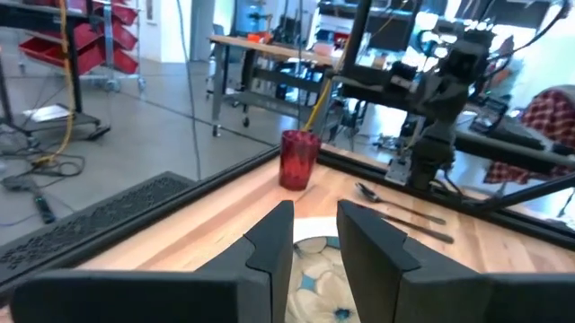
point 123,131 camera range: 275.0 centimeters
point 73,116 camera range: 242.0 centimeters
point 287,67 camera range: 334.5 centimeters
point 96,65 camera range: 344.4 centimeters
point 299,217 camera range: 54.3 centimeters
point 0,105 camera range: 220.0 centimeters
